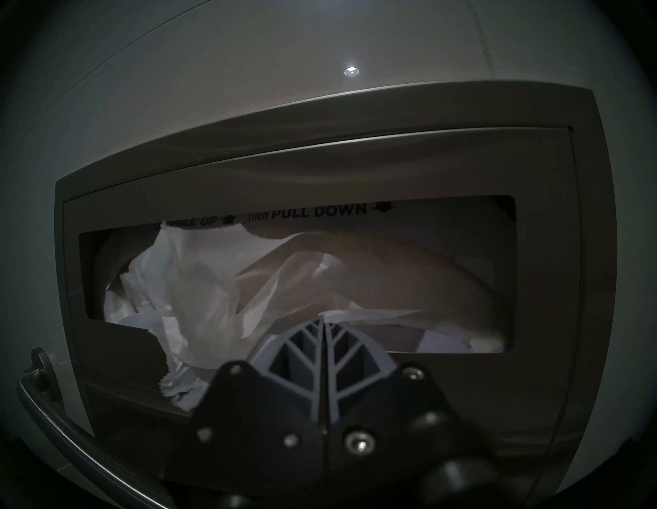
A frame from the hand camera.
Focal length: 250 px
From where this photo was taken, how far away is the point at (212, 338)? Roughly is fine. It's 14cm away.
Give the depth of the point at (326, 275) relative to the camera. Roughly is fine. 15cm or so.
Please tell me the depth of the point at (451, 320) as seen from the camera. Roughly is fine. Approximately 14cm.
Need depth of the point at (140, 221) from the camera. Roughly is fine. The point at (140, 221) sits about 16cm away.
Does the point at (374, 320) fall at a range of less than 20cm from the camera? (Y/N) Y
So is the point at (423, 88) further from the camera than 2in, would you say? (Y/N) Y
